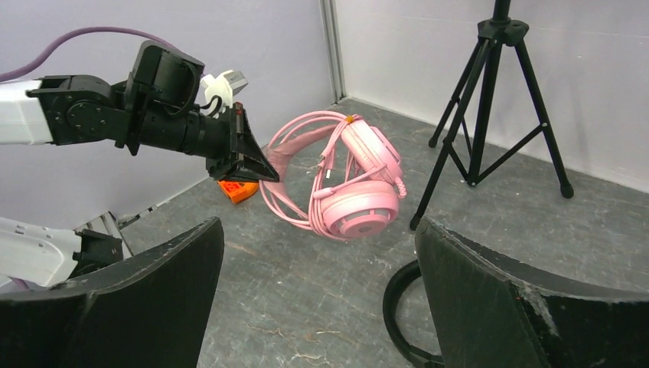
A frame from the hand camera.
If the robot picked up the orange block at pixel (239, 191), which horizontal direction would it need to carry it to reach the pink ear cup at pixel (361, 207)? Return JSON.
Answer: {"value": "right"}
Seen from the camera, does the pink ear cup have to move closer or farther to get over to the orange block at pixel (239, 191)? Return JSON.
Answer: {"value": "farther"}
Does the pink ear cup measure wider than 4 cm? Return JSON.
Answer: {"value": true}
